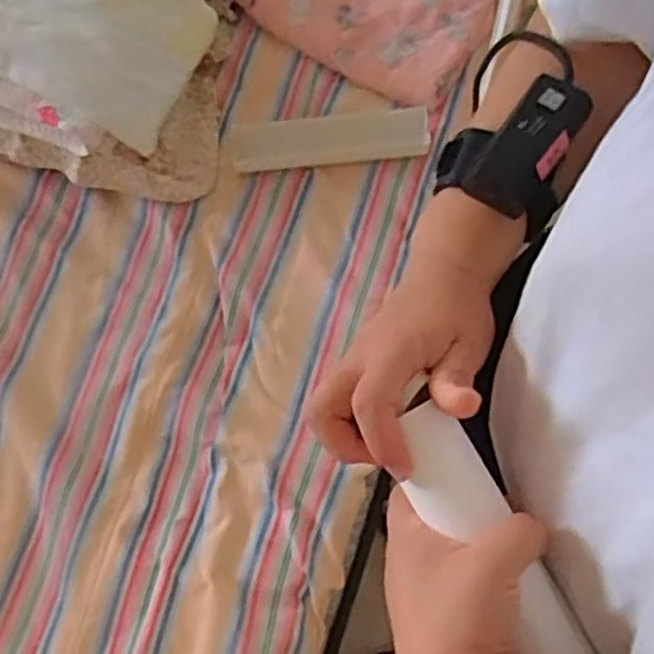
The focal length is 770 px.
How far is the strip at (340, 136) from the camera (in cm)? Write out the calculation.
Edges: (224, 152), (430, 130)
Actual size ≈ 26.6 cm
Apparent size = √((430 − 224)² + (152 − 130)²) = 207 px
Depth = focal length × actual size / apparent size = 770 × 26.6 / 207 = 98.9 cm
